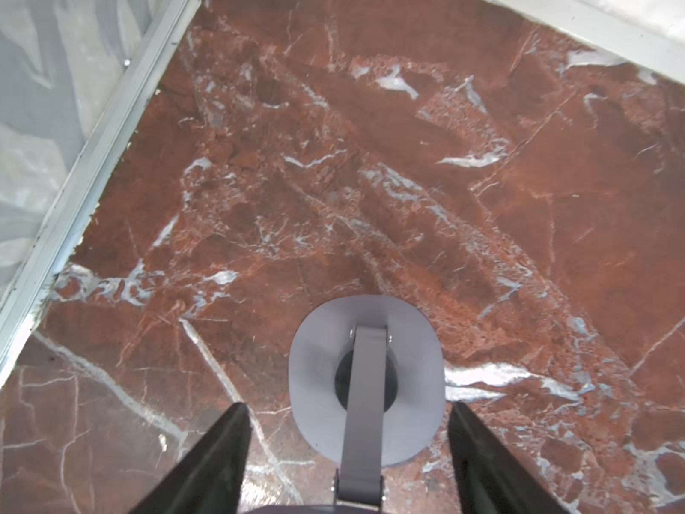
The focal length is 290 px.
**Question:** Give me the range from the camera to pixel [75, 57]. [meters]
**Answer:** The estimated depth of pixel [75, 57] from the camera is 0.201 m.

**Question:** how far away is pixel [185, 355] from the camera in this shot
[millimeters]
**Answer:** Pixel [185, 355] sits 163 mm from the camera.

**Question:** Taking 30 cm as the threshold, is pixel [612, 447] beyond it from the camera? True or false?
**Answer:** False.

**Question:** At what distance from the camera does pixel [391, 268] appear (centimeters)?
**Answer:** The range from the camera to pixel [391, 268] is 15.6 cm.

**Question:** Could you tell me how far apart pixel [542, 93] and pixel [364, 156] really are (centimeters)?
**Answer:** The Euclidean distance from pixel [542, 93] to pixel [364, 156] measures 10.3 cm.

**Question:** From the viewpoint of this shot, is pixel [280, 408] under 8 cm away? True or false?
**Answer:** False.

